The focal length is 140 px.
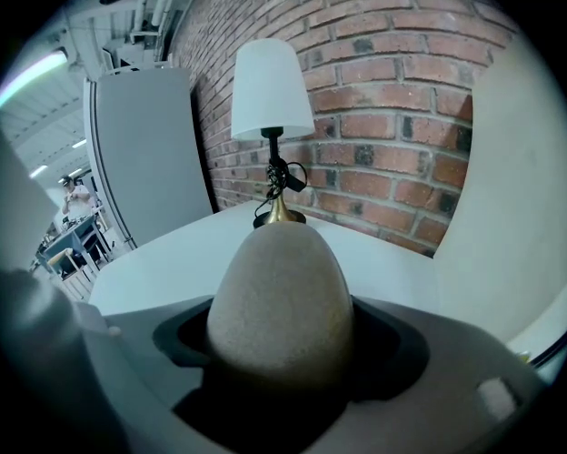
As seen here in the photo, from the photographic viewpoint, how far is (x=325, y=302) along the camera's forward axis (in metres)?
0.07

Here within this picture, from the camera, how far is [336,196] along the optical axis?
0.32 metres

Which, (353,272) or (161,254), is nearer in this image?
(353,272)

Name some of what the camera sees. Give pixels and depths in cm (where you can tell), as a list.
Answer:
- brick wall (383, 131): 19.2 cm
- glasses case (279, 306)

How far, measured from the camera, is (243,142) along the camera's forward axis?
0.47 meters

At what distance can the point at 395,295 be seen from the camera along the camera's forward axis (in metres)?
0.16

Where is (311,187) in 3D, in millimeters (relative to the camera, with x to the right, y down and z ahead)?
(75, -106, 361)

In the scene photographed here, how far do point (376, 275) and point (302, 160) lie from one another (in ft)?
1.03

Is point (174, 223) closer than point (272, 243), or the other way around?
point (272, 243)

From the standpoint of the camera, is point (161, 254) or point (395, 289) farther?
point (161, 254)

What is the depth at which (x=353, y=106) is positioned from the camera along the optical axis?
0.20 metres

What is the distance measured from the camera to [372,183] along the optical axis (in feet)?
0.83

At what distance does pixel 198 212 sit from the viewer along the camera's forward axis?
74.7 centimetres

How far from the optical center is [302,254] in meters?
0.08

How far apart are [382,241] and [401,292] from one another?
0.13 metres

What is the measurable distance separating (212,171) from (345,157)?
0.79 meters

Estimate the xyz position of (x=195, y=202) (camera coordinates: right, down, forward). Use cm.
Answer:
(-51.3, -14.5, 71.9)

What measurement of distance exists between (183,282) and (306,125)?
34.1 centimetres
